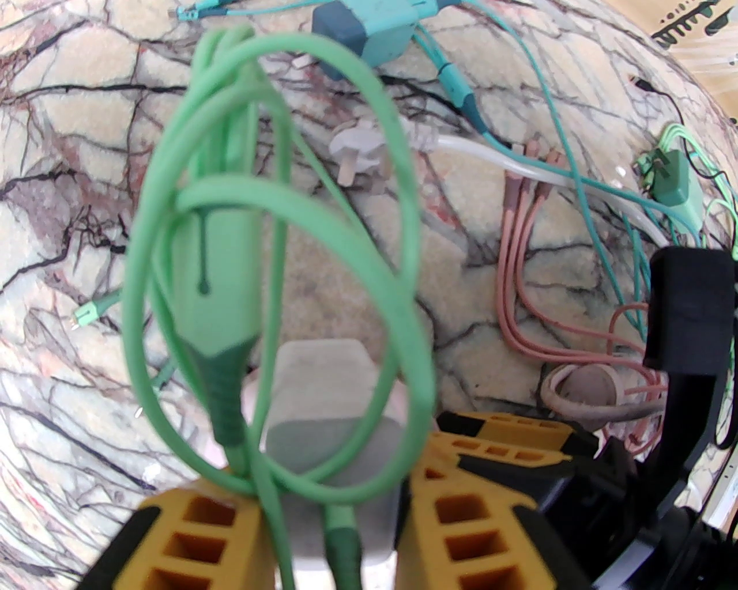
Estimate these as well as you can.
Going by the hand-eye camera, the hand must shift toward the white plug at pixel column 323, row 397 up.
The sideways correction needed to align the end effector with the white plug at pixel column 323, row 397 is 2 mm to the right.
